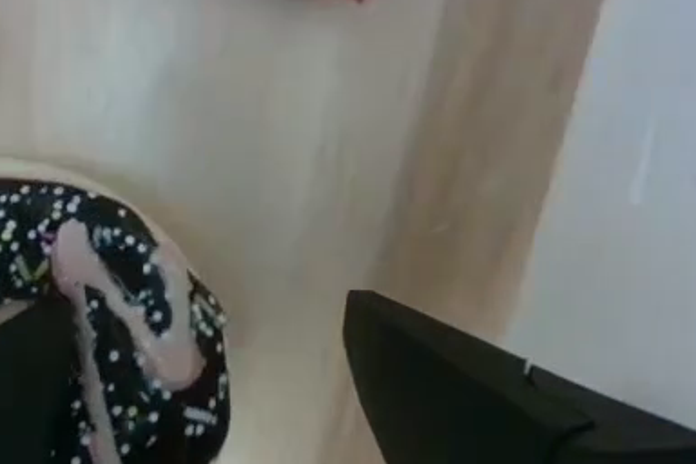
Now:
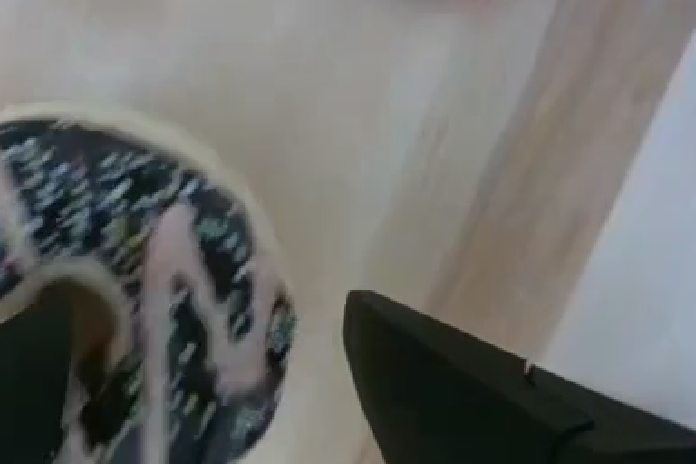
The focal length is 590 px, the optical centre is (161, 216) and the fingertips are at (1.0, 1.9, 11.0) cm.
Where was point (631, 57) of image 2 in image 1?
[535, 38]
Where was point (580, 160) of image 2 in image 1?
[499, 155]
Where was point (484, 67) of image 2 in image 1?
[374, 69]
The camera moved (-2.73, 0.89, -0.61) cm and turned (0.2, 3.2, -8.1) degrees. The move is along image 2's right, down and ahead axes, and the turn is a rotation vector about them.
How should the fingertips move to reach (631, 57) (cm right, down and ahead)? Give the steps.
Same point in image 1: (535, 38)
Lens distortion: small
With the camera's turn undone = (535, 38) rotated by (-0.2, -3.2, 8.1) degrees = (510, 96)
Parallax in x = 510 - 631 = -121 px
Pixels from centre = 510 - 161 = 349 px
Depth = (focal length × move right - pixels from centre × move ahead) / parallax = (590 × (-2.73) - 349 × (-0.61)) / (-121) = (-1610.7 - (-212.89)) / (-121) = -1397.81 / (-121) = 11.6 cm
Right of the camera ≈ 9.4 cm
Down from the camera ≈ -3.2 cm
From the fingertips = (right, down, depth) - fingertips = (9.4, -3.2, 11.6) - (1.0, 1.9, 11.0) = (8.4, -5.1, 0.6) cm
Is that point where the fingertips would close? no
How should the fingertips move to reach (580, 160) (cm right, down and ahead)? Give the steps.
Same point in image 1: (499, 155)
Lens distortion: small
With the camera's turn undone = (499, 155) rotated by (-0.2, -3.2, 8.1) degrees = (461, 203)
Parallax in x = 461 - 580 = -119 px
Pixels from centre = 461 - 161 = 300 px
Depth = (focal length × move right - pixels from centre × move ahead) / parallax = (590 × (-2.73) - 300 × (-0.61)) / (-119) = (-1610.7 - (-183)) / (-119) = -1427.7 / (-119) = 12.0 cm
Right of the camera ≈ 8.7 cm
Down from the camera ≈ -1.1 cm
From the fingertips = (right, down, depth) - fingertips = (8.7, -1.1, 12.0) - (1.0, 1.9, 11.0) = (7.7, -3.0, 1.0) cm
Is that point where the fingertips would close? no
